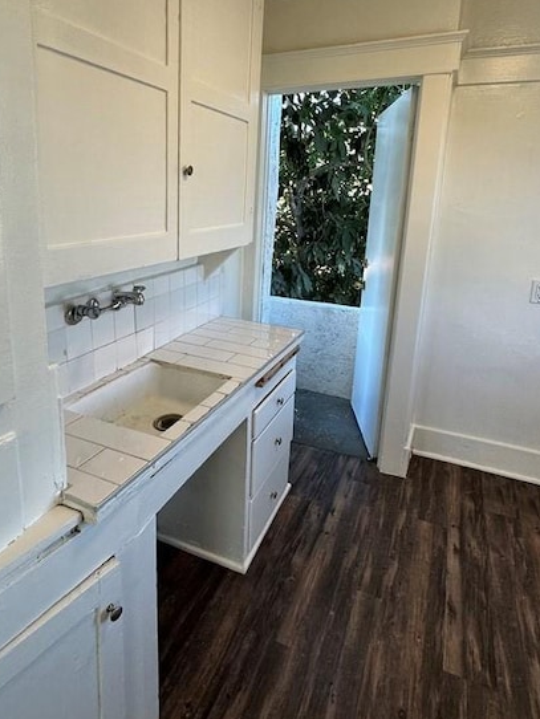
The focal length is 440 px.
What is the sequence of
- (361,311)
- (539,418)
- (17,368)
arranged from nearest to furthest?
(17,368), (539,418), (361,311)

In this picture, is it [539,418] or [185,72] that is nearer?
[185,72]

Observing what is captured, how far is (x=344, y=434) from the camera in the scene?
9.71 feet

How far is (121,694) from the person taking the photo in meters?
1.17

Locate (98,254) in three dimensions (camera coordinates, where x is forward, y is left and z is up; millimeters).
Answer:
(1050, 429, 271)

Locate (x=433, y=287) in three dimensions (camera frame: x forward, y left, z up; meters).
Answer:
(2.41, -0.88, 0.42)

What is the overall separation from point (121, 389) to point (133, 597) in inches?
25.5

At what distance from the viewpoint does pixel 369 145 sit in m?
3.10

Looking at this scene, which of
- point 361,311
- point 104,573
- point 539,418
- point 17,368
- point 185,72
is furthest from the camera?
point 361,311

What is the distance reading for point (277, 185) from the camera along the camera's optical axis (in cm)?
299

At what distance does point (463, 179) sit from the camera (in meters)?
2.16

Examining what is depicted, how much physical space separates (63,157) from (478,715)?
1.92m

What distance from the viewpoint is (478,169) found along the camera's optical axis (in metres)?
2.12

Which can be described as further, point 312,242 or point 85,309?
point 312,242

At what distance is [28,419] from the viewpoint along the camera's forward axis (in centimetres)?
79

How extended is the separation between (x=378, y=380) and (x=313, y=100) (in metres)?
2.00

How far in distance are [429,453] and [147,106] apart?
93.9 inches

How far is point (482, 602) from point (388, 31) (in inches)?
92.8

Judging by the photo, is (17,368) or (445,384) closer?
(17,368)

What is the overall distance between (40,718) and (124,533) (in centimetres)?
32

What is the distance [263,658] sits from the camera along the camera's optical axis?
64.0 inches

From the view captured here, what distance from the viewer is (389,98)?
2937 millimetres

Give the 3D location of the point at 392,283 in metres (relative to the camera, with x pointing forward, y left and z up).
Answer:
(2.27, -0.62, 0.42)
